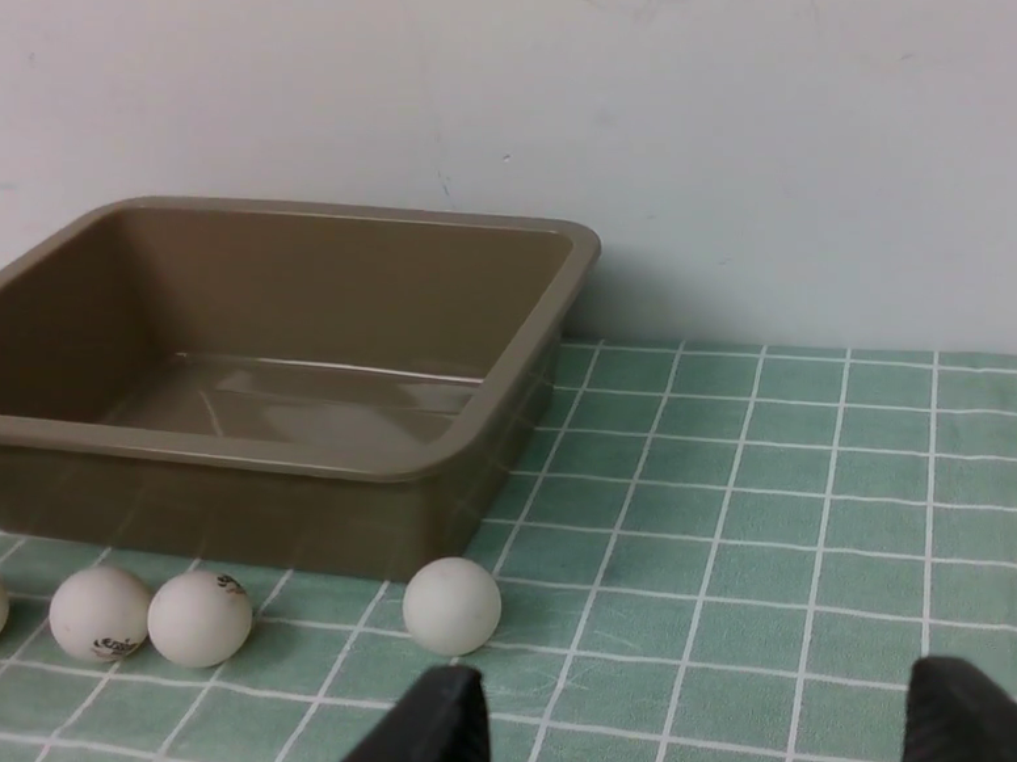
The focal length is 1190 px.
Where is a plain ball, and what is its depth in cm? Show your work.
Location: (450, 601)
Endpoints: (403, 607), (500, 607)
Apparent size = 500 - 403 = 97 px
Real size ~ 3.9 cm
Depth = focal length * real size / apparent size = 1190 * 3.9 / 97 = 47.8 cm
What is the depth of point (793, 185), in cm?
63.1
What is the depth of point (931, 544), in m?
0.539
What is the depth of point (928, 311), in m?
0.661
